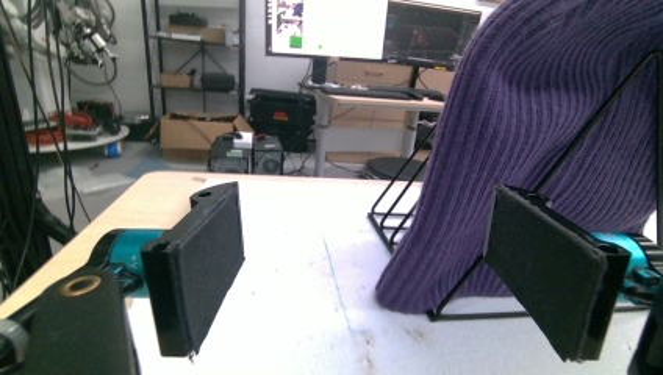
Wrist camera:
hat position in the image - x=538, y=149
